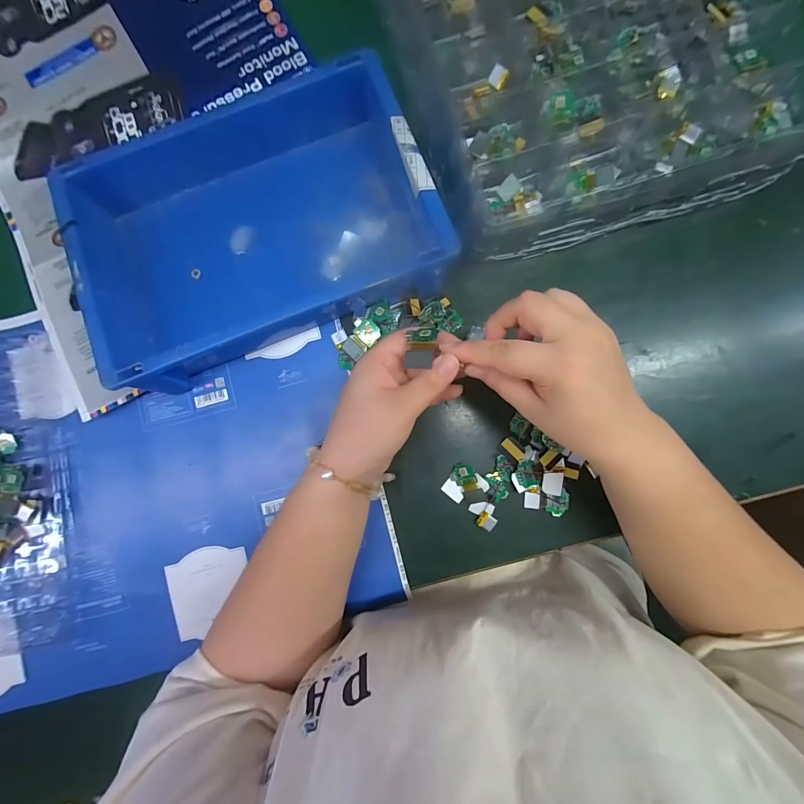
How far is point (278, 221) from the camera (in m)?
0.293
